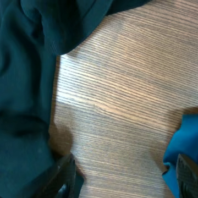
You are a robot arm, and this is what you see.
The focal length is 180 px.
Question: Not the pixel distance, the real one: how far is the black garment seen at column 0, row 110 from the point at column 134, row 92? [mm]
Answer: approximately 135 millimetres

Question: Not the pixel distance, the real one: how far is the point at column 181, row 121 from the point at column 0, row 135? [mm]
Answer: approximately 180 millimetres

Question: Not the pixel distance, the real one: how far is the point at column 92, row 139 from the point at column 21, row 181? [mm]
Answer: approximately 75 millimetres

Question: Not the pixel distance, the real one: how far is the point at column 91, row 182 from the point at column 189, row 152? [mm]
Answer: approximately 120 millimetres

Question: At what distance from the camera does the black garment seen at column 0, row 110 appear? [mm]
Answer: approximately 191 millimetres

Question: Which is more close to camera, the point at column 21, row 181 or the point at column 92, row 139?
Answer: the point at column 21, row 181

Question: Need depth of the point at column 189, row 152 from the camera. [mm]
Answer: approximately 191 millimetres

